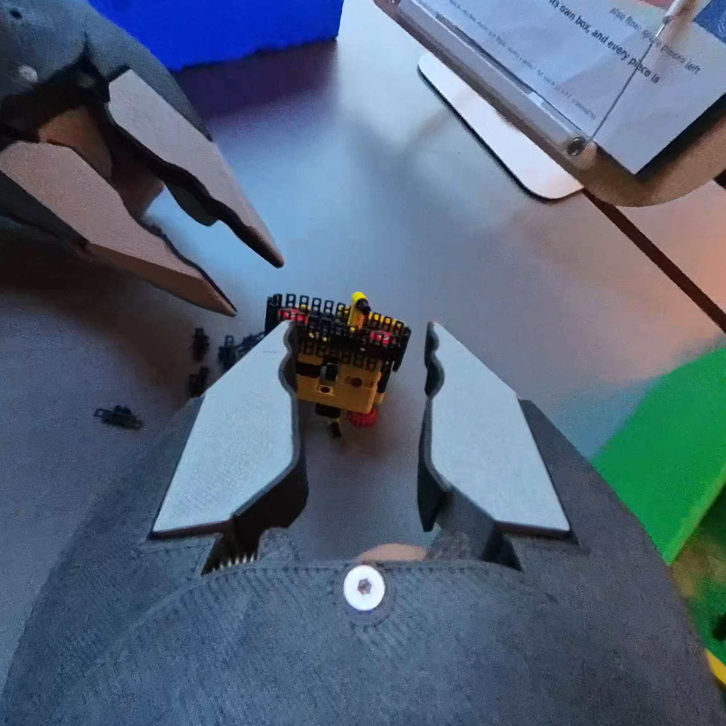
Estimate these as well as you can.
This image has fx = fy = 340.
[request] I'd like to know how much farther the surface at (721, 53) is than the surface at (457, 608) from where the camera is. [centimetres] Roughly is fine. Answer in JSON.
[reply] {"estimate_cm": 15}
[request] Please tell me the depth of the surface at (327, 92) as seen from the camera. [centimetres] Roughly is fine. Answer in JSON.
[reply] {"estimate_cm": 32}
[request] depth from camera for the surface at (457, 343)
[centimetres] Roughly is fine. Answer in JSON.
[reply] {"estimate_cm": 12}
